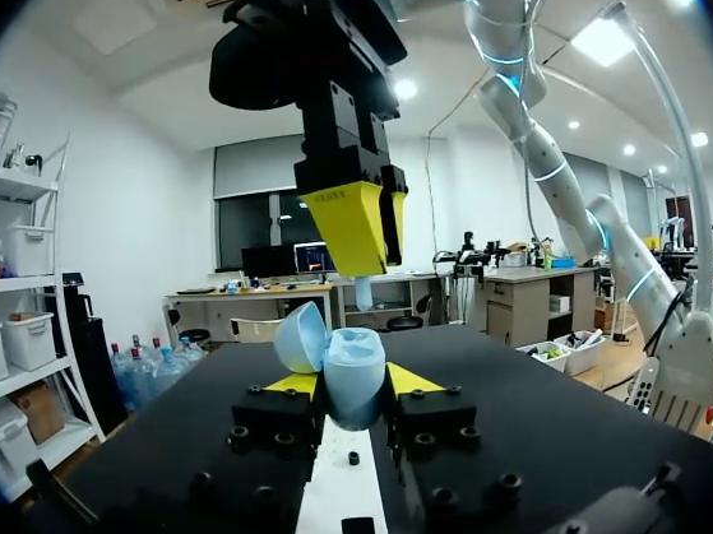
### Which one is less deep in the scene, the spot at (402, 149) or the case at (353, 386)?
case at (353, 386)

### Which one is less deep in the scene, the spot at (351, 416) or the spot at (352, 309)?
spot at (351, 416)

### Which one is less deep in the scene, the spot at (204, 140) or the spot at (477, 310)?
spot at (477, 310)

### Camera-to-spot at (420, 159) range, in metres? Leave out the unit.
3.02

### Is the spot at (208, 227) out past 4m from the camera? Reply YES or NO.
NO.

### Please estimate how far the spot at (402, 149) lies from the case at (353, 386). Answer in metres. Leave out the unit.
3.31

